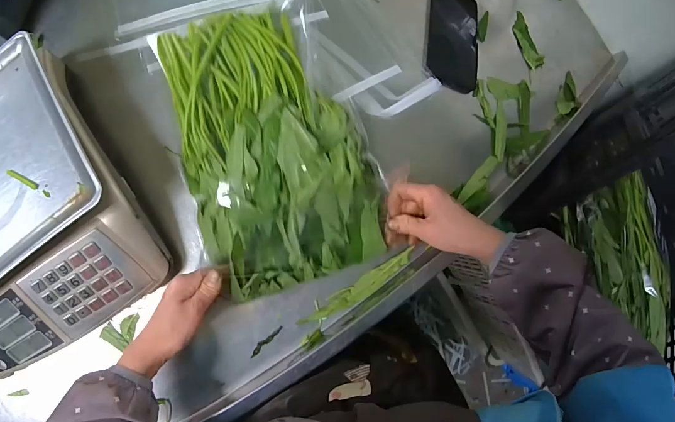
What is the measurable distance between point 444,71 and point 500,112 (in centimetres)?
54.8

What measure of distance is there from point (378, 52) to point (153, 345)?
1.450ft

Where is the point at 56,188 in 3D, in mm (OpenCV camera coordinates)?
(-271, -25, 303)

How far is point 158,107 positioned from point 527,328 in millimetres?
490

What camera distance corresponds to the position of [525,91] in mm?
536

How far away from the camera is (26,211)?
295 mm

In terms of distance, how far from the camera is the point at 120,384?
10.73 inches

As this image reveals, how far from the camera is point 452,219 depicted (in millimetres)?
390

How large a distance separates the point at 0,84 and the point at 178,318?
337 millimetres

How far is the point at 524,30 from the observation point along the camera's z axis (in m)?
0.54

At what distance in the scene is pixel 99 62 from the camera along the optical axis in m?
0.43

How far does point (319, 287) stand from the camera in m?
0.47

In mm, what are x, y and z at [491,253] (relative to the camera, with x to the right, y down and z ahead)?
(162, 41, 378)

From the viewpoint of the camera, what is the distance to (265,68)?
41.0 cm

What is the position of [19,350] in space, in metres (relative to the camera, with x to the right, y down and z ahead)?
(-0.388, 0.179, 0.337)

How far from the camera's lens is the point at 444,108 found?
211.4 centimetres

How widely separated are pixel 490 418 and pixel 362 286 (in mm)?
251
